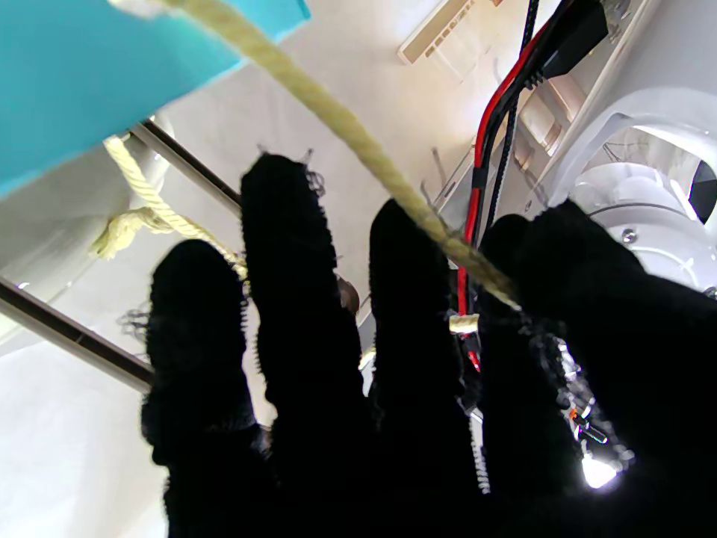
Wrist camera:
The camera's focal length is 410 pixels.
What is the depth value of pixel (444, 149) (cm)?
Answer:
About 61.8 centimeters from the camera.
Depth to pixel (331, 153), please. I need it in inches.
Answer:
I'd say 21.8 inches.
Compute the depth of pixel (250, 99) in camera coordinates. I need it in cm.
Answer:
Estimated at 51.6 centimeters.
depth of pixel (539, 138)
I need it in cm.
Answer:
It's about 70.7 centimeters away.
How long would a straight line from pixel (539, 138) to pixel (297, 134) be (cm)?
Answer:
About 44.1 centimeters apart.
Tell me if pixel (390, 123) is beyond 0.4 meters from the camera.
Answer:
yes
